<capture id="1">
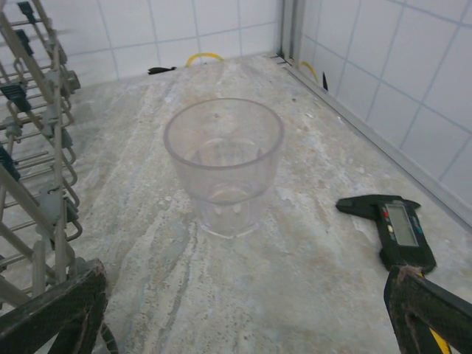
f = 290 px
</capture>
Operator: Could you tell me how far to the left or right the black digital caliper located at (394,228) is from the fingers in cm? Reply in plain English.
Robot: 11.9 centimetres to the right to line up with the black digital caliper located at (394,228).
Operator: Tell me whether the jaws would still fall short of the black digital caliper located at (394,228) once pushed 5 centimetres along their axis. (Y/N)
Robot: Y
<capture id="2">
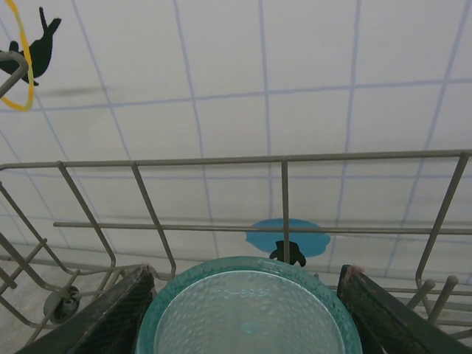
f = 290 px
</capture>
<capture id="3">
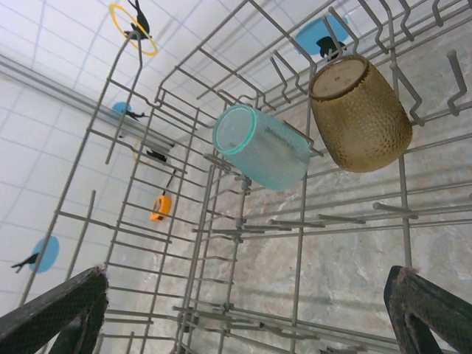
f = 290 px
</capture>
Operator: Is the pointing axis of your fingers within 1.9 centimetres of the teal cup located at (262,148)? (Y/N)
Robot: N
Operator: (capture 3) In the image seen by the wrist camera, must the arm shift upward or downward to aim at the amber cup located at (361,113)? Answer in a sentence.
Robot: Camera frame says up.
